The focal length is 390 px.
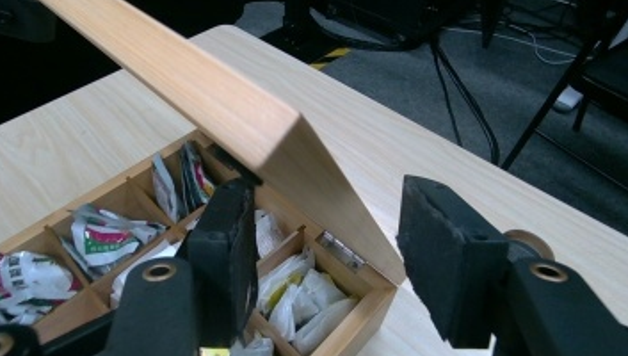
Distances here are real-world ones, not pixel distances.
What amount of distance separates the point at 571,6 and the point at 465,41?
0.583 m

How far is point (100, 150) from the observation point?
0.441 m

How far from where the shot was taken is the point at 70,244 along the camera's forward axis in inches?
11.58

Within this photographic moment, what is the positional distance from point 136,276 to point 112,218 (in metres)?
0.259

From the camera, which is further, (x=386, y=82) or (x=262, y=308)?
(x=386, y=82)

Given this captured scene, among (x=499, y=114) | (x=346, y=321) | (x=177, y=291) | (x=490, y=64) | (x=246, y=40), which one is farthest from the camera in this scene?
(x=490, y=64)

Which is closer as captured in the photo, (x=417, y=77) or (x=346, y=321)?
(x=346, y=321)

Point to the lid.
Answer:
[187, 82]

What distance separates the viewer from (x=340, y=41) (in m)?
1.744

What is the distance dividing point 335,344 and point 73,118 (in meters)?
0.437

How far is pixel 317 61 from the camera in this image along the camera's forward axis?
1689mm

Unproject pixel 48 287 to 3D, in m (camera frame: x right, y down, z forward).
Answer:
(-0.181, 0.075, 0.253)

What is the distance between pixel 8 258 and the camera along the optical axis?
0.861 feet

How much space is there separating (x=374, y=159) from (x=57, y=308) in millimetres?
330

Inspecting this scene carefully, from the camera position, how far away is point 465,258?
0.234 ft

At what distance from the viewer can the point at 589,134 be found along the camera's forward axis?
144.4cm

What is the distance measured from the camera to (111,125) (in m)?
0.469

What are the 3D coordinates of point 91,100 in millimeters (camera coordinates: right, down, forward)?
(-297, -104, 500)
